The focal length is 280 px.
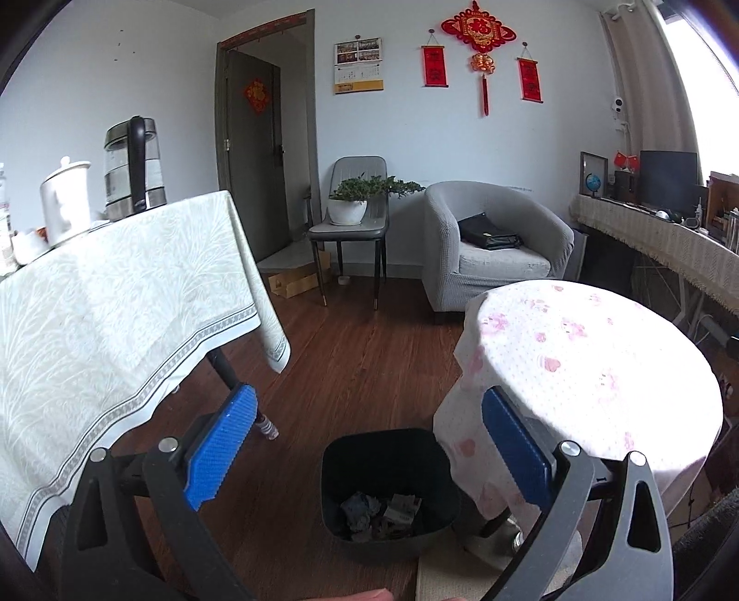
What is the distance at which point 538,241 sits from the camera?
48.62 inches

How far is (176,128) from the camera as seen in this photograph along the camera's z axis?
4.373 feet

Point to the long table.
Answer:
[120, 296]

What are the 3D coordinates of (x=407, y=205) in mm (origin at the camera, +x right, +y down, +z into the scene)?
(251, -635, 1694)

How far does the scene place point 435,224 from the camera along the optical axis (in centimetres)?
116.0

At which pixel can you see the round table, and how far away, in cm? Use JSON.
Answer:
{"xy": [596, 370], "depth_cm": 27.0}

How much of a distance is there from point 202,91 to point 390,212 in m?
1.774

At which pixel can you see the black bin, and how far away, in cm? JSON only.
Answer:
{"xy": [390, 481], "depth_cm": 58.4}

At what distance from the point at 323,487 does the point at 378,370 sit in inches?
27.76

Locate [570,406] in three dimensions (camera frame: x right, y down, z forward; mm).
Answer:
(214, 105, 230)

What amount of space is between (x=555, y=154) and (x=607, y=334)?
1.643 m

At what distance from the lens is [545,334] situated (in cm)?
35.2

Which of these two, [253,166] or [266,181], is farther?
[266,181]

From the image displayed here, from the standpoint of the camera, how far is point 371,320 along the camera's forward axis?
1446mm

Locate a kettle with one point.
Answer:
(135, 164)

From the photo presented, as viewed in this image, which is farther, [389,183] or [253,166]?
[253,166]

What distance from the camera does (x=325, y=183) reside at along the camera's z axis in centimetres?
175.8

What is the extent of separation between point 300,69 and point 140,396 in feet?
10.079

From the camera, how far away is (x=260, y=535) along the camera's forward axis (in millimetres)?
501

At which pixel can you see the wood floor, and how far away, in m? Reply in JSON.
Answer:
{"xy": [351, 361], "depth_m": 1.157}

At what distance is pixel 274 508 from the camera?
1.902ft

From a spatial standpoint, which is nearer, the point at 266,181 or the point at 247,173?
the point at 247,173
